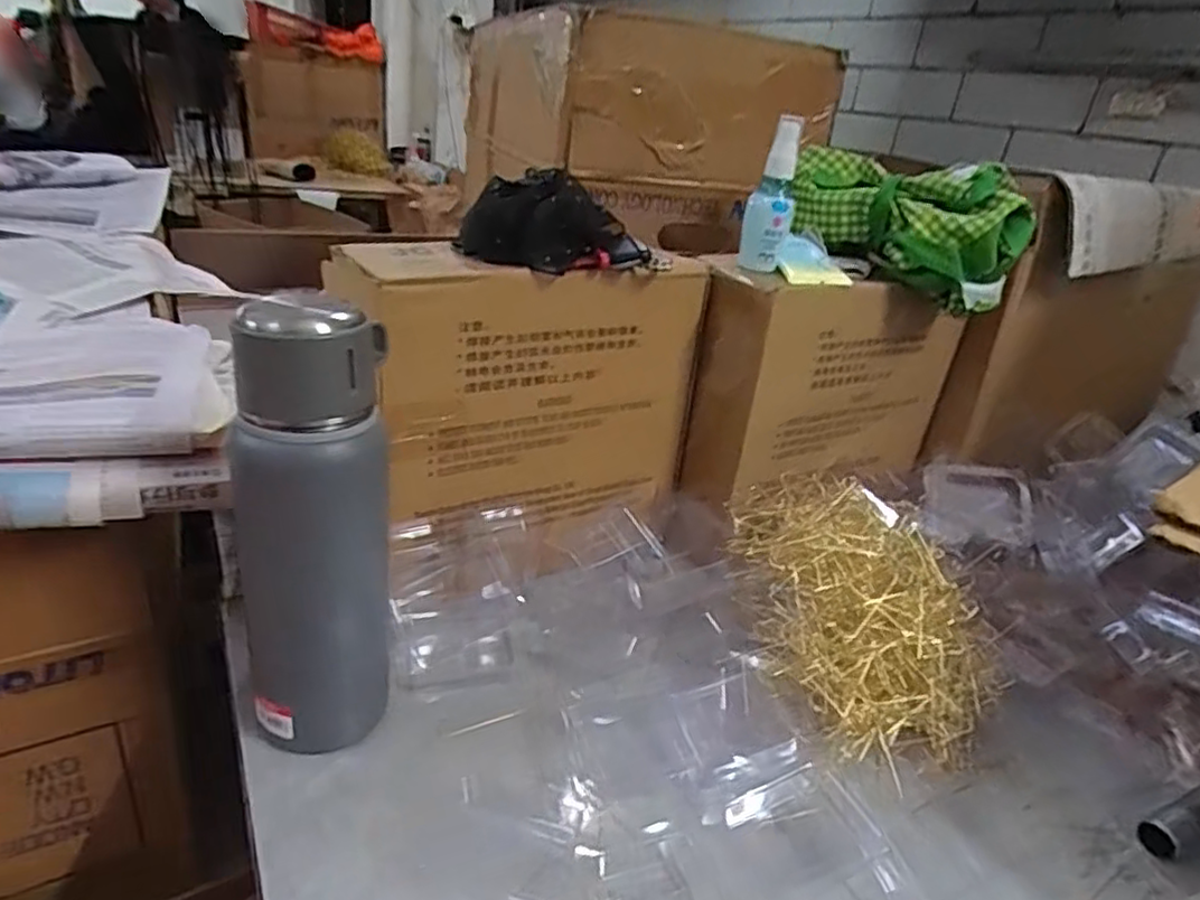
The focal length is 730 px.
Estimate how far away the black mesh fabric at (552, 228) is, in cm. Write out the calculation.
Edges: (460, 223), (652, 256)
Real span ≈ 14.4 cm
Apparent span = sqrt((652 - 460)^2 + (256 - 223)^2) = 195 px
Distance from the camera = focal length * real span / apparent span = 730 * 14.4 / 195 = 53.9 cm
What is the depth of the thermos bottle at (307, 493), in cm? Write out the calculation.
Edges: (307, 289), (307, 753)
Real span ≈ 26.9 cm
Apparent span = 753 - 289 = 464 px
Distance from the camera = focal length * real span / apparent span = 730 * 26.9 / 464 = 42.3 cm
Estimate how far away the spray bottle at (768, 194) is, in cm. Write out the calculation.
Edges: (792, 115), (753, 272)
Real span ≈ 13.2 cm
Apparent span = sqrt((792 - 753)^2 + (272 - 115)^2) = 162 px
Distance from the camera = focal length * real span / apparent span = 730 * 13.2 / 162 = 59.5 cm
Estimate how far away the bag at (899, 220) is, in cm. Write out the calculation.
Edges: (793, 214), (1033, 239)
Real span ≈ 21.8 cm
Apparent span = sqrt((1033 - 793)^2 + (239 - 214)^2) = 241 px
Distance from the camera = focal length * real span / apparent span = 730 * 21.8 / 241 = 66.0 cm
